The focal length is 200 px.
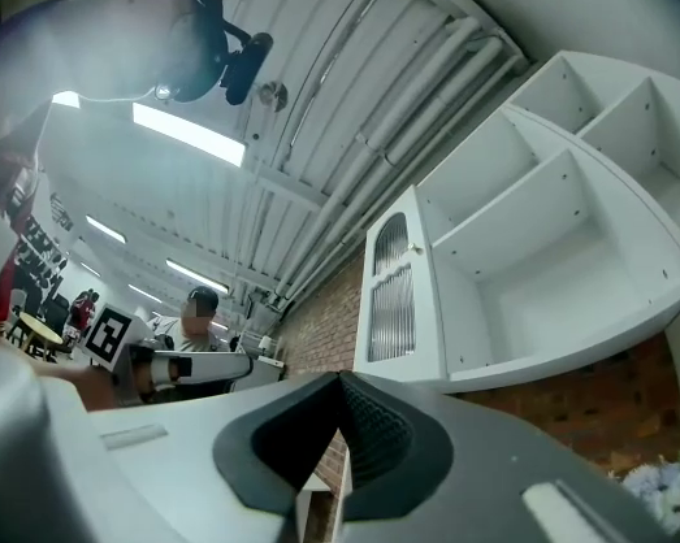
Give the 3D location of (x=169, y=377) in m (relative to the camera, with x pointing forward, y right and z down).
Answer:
(0.150, -0.177, 0.107)

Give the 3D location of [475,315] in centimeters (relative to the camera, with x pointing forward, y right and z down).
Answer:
(46.0, 36.5, 11.5)

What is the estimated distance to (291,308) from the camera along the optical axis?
3415 mm

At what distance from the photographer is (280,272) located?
3084 millimetres

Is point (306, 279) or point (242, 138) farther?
point (306, 279)

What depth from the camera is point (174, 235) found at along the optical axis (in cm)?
269.5

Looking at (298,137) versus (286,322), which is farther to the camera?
(286,322)

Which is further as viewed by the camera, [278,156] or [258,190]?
[258,190]

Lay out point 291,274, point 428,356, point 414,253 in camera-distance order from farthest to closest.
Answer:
point 291,274
point 414,253
point 428,356

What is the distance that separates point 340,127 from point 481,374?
1731 millimetres

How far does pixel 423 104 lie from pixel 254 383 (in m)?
3.06

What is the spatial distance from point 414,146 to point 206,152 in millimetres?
1531

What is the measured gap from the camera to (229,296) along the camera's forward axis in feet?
10.75

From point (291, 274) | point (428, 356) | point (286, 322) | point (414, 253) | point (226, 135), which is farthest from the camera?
point (286, 322)

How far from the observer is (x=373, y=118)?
127.0 centimetres

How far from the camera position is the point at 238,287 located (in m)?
3.66

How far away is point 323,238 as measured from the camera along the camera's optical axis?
6.356 feet

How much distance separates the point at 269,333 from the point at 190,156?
374.0 cm

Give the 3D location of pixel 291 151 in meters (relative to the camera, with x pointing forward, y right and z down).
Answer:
(1.565, -0.423, -1.059)

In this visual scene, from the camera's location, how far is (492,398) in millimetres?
391

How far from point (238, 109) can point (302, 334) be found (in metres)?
2.35

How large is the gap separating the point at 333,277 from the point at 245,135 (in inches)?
63.68

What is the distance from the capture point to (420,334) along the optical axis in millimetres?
378
